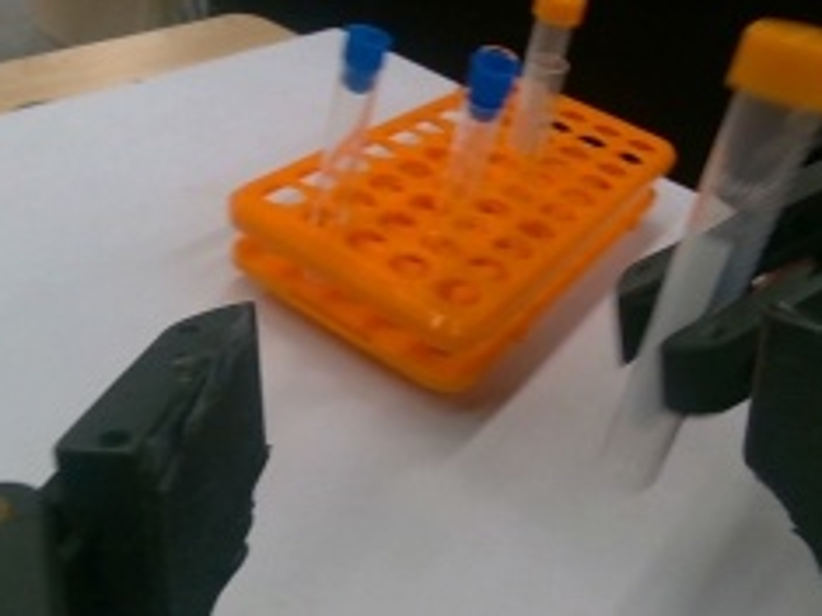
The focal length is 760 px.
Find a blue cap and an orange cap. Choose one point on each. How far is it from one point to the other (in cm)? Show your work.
Blue cap: at (372, 40), depth ≈ 26.9 cm
Orange cap: at (799, 61), depth ≈ 13.2 cm
Gap across the image ≈ 10.3 cm
Depth gap = 26.9 - 13.2 = 13.7 cm
Total distance = sqrt(gap across the image^2 + depth gap^2) = sqrt(10.3^2 + 13.7^2) = 17.1 cm
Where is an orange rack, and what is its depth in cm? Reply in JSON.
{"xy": [428, 274], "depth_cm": 29.9}
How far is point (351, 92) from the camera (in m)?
0.275
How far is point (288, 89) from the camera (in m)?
0.513
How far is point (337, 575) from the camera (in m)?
0.246
